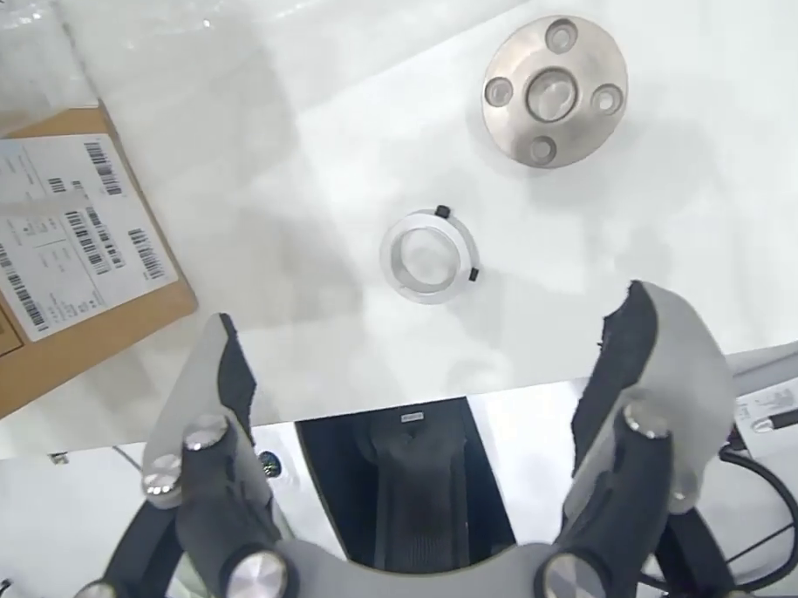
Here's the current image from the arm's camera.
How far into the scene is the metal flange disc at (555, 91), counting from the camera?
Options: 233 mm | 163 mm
163 mm
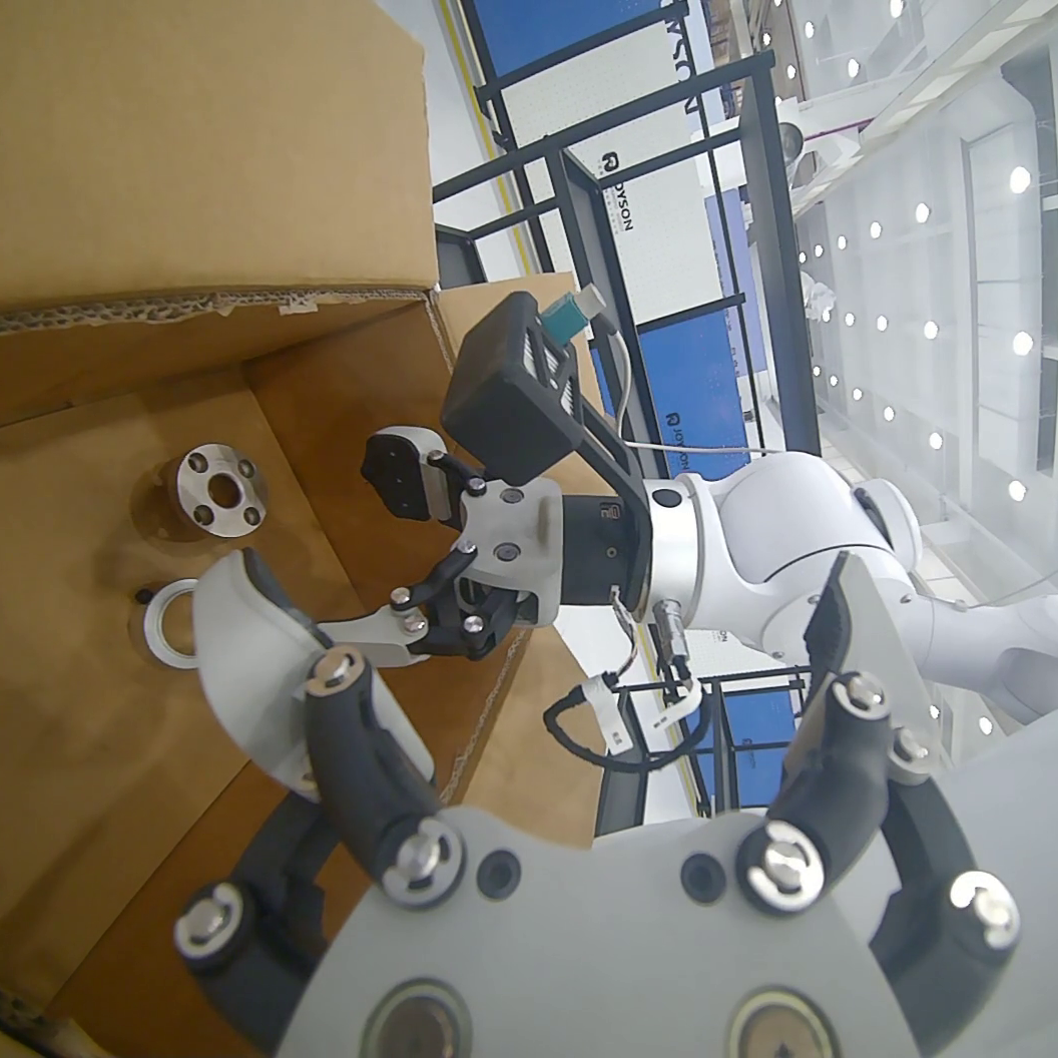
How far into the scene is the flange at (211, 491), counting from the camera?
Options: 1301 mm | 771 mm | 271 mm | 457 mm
271 mm
